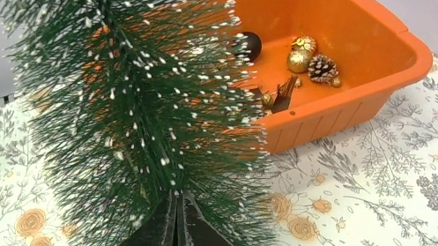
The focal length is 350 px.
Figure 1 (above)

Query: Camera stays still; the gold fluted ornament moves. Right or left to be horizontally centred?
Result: left
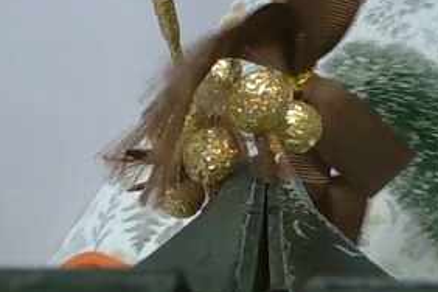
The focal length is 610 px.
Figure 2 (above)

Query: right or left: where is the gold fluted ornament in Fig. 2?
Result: right
